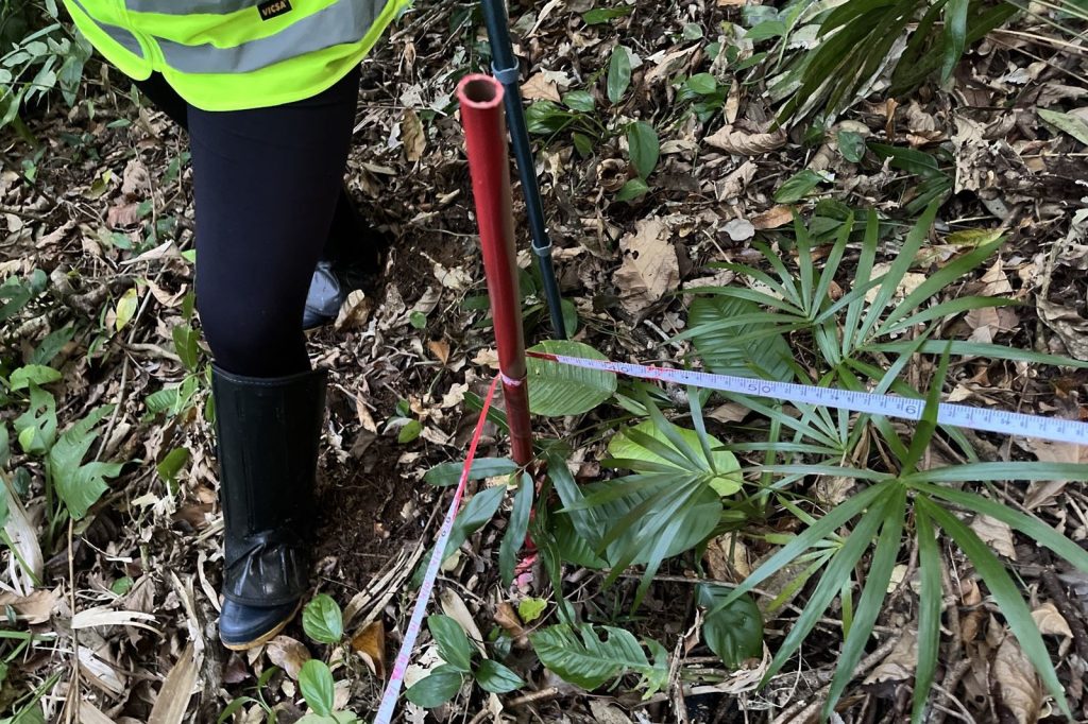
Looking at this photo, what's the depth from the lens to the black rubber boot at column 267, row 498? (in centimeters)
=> around 131.6 cm
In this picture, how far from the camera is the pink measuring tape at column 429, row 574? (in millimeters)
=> around 1048 mm
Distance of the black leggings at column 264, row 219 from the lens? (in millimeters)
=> around 1112 mm
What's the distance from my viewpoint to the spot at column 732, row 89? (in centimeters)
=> around 166.0 cm
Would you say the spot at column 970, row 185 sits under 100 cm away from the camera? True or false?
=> false
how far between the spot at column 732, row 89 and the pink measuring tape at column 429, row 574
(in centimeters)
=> around 103.8 cm
